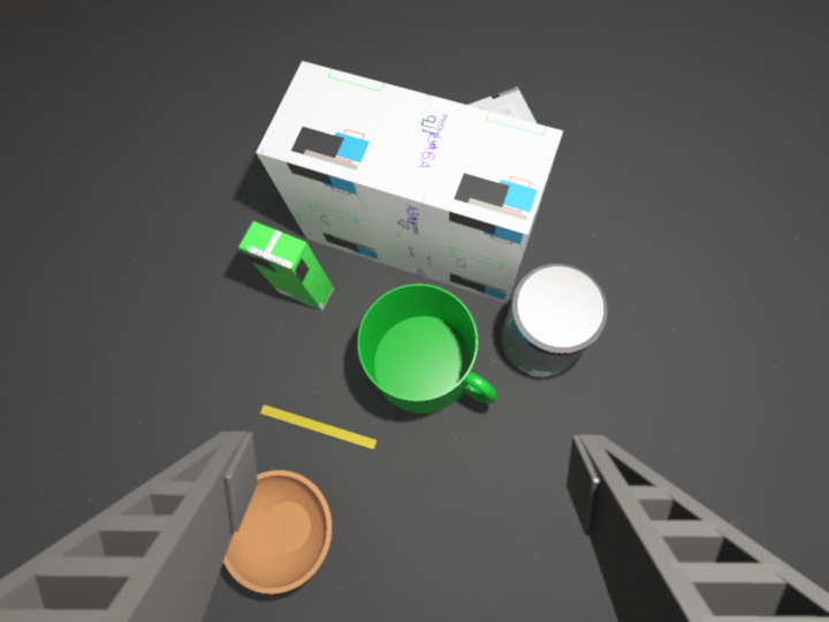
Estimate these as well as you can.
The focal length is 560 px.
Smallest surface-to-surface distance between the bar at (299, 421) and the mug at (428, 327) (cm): 3.7
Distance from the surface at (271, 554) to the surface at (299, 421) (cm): 11.8
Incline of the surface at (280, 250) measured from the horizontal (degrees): 0
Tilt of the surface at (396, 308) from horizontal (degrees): 89
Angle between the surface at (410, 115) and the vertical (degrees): 90
